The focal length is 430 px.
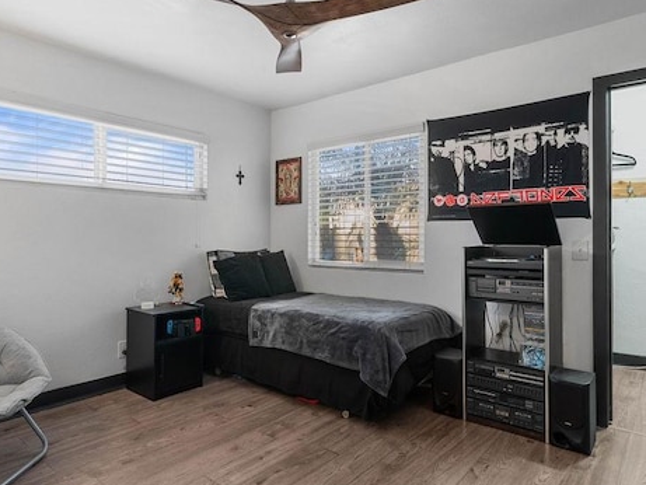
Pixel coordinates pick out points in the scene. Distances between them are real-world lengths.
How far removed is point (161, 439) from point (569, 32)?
375cm

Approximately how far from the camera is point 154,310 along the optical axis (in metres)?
3.36

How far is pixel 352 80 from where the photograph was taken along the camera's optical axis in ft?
12.6

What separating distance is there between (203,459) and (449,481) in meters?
1.29

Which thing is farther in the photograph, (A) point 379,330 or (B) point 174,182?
(B) point 174,182

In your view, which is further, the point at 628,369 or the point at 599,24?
the point at 628,369

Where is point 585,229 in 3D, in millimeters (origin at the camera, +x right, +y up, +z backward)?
(1753, 95, -2933)

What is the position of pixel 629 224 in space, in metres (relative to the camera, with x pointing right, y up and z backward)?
(2.98, 0.18, -4.27)

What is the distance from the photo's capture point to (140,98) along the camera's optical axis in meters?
3.60

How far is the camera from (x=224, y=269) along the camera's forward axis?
387 cm

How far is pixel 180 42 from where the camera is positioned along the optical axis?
3028 mm

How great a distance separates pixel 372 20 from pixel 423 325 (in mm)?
2129

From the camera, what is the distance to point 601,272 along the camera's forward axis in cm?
286

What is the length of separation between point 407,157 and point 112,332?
9.47 feet

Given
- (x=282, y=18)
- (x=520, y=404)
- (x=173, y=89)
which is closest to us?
(x=282, y=18)

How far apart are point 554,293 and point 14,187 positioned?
12.2ft

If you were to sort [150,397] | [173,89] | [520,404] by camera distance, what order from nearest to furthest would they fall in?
[520,404] < [150,397] < [173,89]

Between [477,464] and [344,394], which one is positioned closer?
[477,464]

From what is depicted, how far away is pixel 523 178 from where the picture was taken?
3175mm

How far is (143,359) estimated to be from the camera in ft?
10.8

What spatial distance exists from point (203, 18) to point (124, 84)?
3.98 ft

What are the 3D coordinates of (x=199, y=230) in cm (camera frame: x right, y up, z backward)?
(-119, 12, -408)

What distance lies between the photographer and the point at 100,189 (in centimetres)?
337
